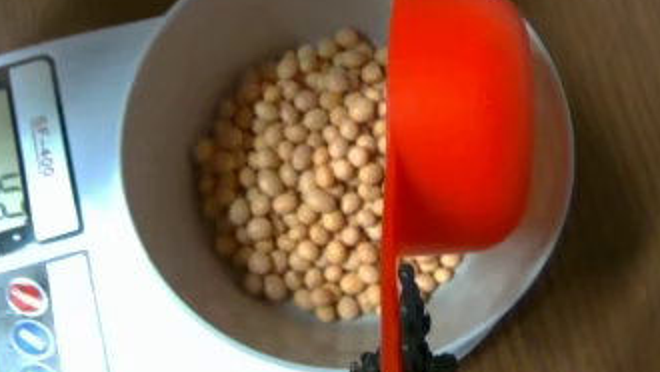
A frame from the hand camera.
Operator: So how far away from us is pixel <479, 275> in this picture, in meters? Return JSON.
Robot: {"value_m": 0.184}
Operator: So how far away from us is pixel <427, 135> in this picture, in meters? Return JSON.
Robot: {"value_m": 0.110}
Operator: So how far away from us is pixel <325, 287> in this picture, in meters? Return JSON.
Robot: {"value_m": 0.200}
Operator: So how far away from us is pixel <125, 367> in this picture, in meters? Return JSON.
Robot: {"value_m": 0.220}
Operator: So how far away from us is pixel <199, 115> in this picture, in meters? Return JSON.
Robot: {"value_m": 0.203}
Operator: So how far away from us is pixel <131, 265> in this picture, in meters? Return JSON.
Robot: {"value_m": 0.225}
